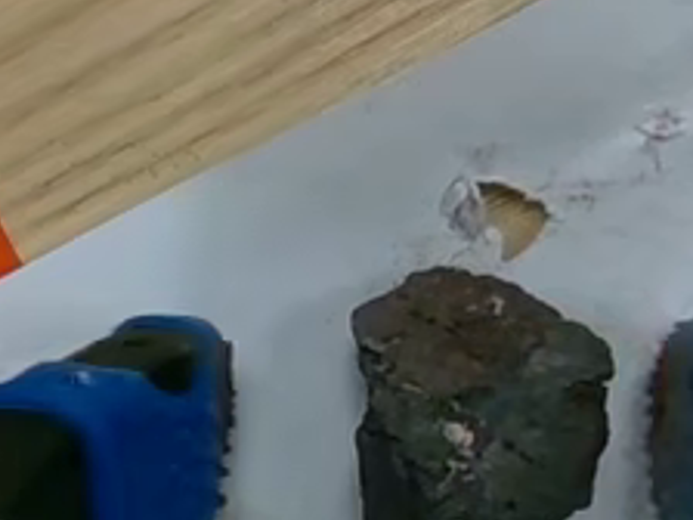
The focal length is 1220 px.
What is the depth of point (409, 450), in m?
0.105
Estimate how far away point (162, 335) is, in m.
0.118
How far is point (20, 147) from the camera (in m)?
0.119
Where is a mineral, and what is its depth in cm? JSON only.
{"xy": [481, 425], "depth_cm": 10.6}
